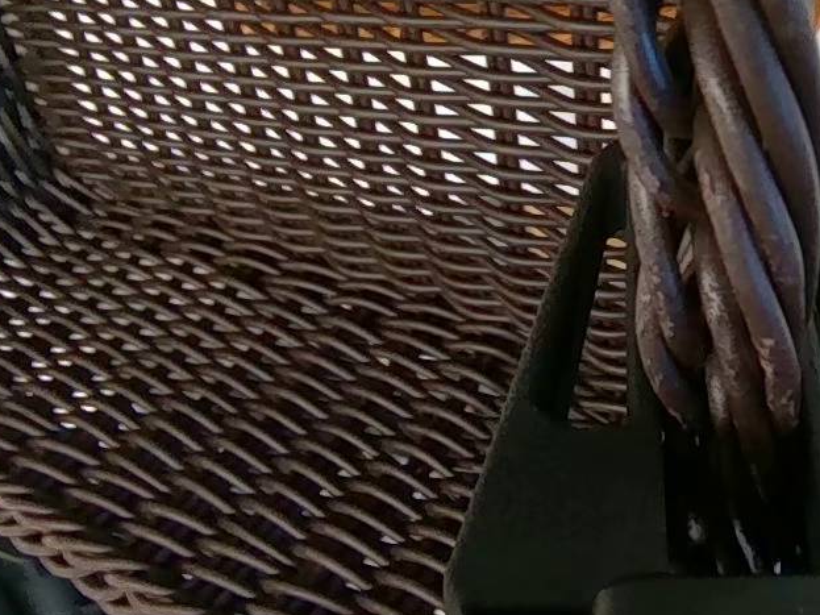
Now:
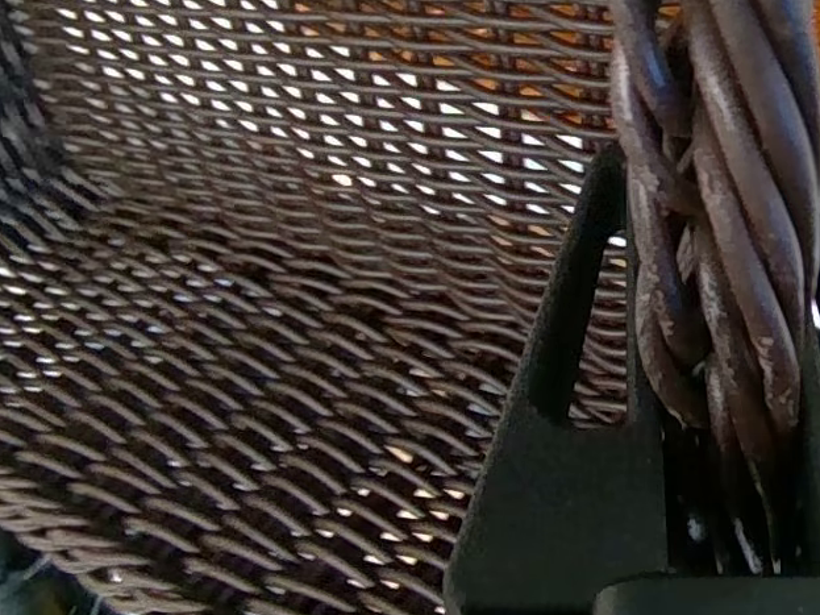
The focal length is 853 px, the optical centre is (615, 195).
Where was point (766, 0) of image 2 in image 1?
on the gripper
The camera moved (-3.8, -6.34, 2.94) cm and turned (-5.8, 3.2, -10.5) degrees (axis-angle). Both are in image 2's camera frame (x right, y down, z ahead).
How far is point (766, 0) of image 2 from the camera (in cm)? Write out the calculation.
Match in image 1: it moves with the camera, so can't triangulate
Depth by eye: about 7.3 cm
